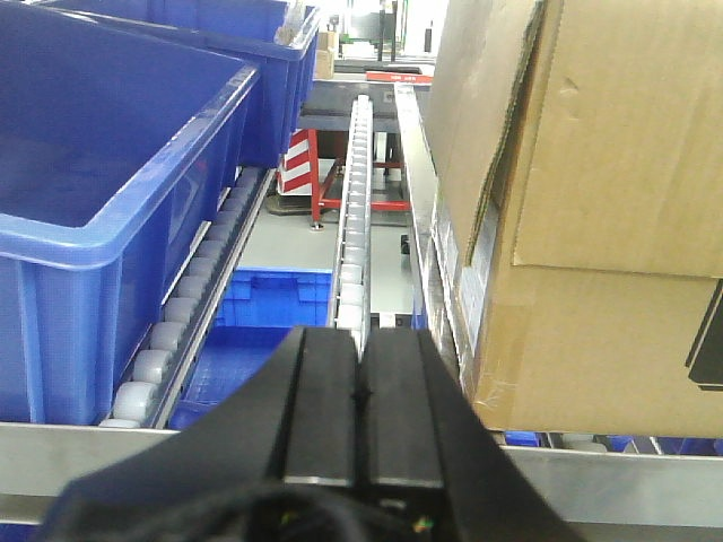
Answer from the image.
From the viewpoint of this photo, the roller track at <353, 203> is 70 centimeters away.
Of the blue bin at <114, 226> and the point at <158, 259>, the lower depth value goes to the blue bin at <114, 226>.
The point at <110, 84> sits 66 centimeters from the camera.
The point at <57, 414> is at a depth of 34 centimeters.
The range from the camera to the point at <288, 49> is 69 centimeters.
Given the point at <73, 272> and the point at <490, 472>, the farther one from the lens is the point at <73, 272>.
